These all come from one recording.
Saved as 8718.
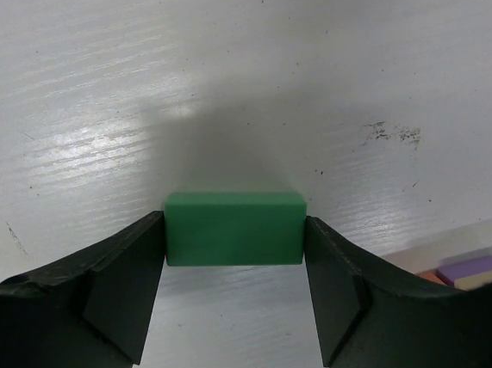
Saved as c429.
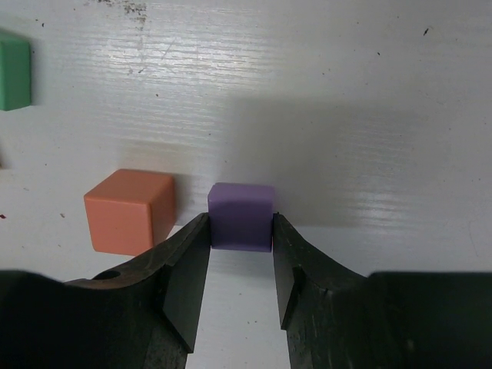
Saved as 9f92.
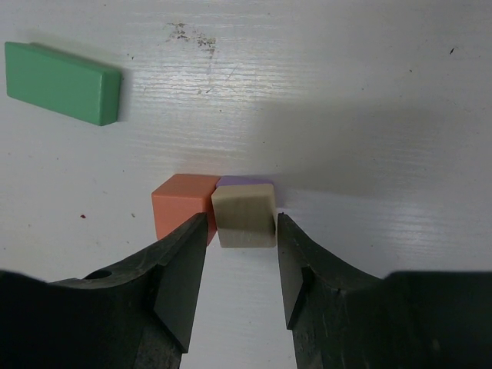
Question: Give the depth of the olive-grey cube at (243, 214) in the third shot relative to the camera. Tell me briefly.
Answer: Approximately 14.9 centimeters.

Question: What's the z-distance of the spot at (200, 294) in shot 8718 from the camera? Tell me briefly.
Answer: About 16.4 centimeters from the camera.

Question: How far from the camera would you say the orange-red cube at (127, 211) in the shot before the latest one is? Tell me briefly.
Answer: About 12.5 centimeters.

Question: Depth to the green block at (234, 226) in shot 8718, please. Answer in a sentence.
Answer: Its depth is about 14.2 centimeters.

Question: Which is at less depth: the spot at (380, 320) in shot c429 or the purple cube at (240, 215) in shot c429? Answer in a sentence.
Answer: The spot at (380, 320) in shot c429 is in front.

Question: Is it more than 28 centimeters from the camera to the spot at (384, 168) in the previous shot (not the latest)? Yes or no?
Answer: No.

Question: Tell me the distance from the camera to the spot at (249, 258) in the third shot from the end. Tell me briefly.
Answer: Depth: 14.7 centimeters.

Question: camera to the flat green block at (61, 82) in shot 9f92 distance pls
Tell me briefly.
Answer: About 15.8 centimeters from the camera.

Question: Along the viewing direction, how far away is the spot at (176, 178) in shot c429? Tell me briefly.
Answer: 14.9 centimeters or so.

